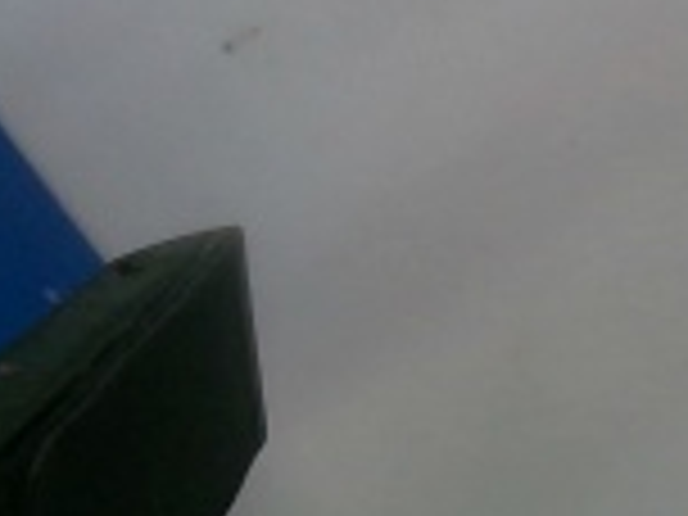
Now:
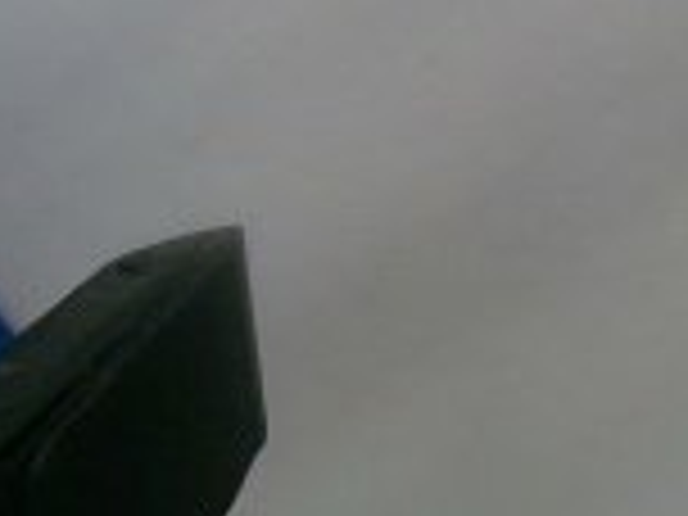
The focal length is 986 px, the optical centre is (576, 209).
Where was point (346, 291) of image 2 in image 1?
[493, 352]
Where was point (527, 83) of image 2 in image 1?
[659, 163]
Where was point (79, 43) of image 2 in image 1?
[256, 126]
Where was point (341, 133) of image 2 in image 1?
[490, 208]
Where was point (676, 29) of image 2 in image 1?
out of view
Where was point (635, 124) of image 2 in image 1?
out of view
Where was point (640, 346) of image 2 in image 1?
out of view
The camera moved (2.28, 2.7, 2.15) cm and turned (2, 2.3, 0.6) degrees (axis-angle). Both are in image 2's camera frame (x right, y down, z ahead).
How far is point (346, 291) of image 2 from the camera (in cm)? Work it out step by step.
In image 1: (493, 352)
Lens distortion: small
Corrected for the turn = (493, 352) rotated by (-2, -2.3, -0.6) degrees = (454, 389)
Disparity in x = 454 - 346 = 108 px
Pixels from centre = 454 - 576 = -122 px
Depth = (focal length * move right - pixels from centre * move ahead) / disparity = (986 * 2.28 - (-122) * 2.15) / 108 = (2248.08 - (-262.3)) / 108 = 2510.38 / 108 = 23.2 cm
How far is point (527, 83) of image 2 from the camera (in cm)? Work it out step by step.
In image 1: (659, 163)
Lens distortion: small
Corrected for the turn = (659, 163) rotated by (-2, -2.3, -0.6) degrees = (619, 197)
Disparity in y = 197 - 83 = 114 px
Pixels from centre = 197 - 209 = -12 px
Depth = (focal length * move down - pixels from centre * move ahead) / disparity = (986 * 2.7 - (-12) * 2.15) / 114 = (2662.2 - (-25.8)) / 114 = 2688 / 114 = 23.6 cm
